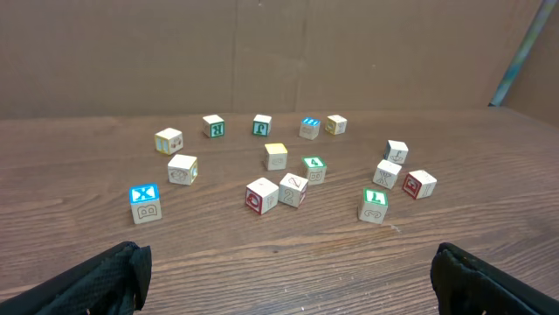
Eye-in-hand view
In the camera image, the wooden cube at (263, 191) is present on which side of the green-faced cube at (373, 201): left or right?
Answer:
left
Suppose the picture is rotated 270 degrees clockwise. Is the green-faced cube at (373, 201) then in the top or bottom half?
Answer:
top
